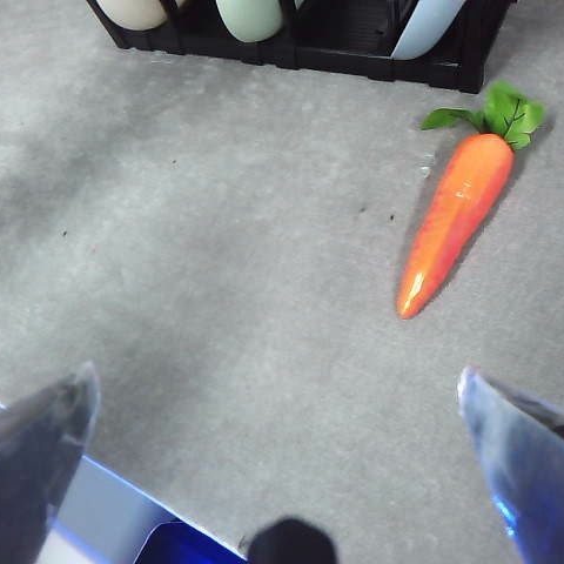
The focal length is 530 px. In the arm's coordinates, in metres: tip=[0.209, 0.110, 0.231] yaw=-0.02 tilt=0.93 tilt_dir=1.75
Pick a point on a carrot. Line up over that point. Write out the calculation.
Carrot: at (456, 225)
Spot straight below the gripper: (370, 507)
Offset right in the picture ≈ 0.074 m
Offset up in the picture ≈ 0.169 m
Picture right, in the arm's axes = (cos(yaw), sin(yaw)) = (cos(-0.02), sin(-0.02)) = (1.000, -0.020)
Picture up, in the arm's axes = (-sin(yaw), cos(yaw)) = (0.020, 1.000)
Move = offset right × picture right + offset up × picture up = 0.074 × (1.000, -0.020) + 0.169 × (0.020, 1.000) = (0.077, 0.168) m
New position = tip + move = (0.209, 0.110) + (0.077, 0.168) = (0.286, 0.278) m
Distance to move = √(0.077² + 0.168²) = 0.185 m
Lined up before the move (within 0.02 m)? 0.185 ≥ 0.02, so no
